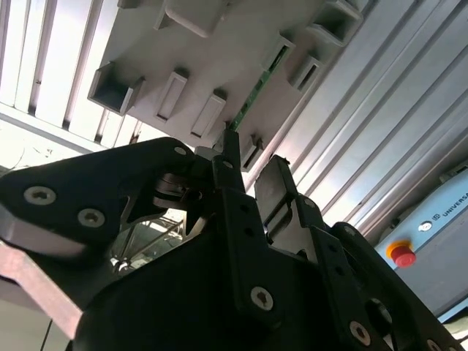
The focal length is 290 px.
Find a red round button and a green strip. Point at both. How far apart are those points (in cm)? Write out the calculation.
Red round button: at (404, 257), depth: about 38.4 cm
Green strip: at (267, 74), depth: about 29.6 cm
Difference in the image plane: about 28.8 cm
Depth difference = 38.4 - 29.6 = 8.8 cm
Distance = sqrt(difference in the image plane^2 + depth difference^2) = sqrt(28.8^2 + 8.8^2) = 30.1 cm
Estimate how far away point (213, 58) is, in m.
0.302
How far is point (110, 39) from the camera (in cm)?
29.3
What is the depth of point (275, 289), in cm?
7.0
